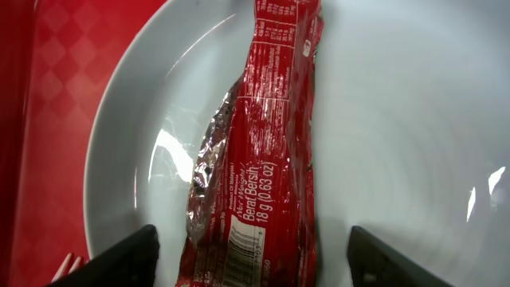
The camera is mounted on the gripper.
From the fingertips, the distance to the red wrapper at column 250, row 245 comes to 9 mm.
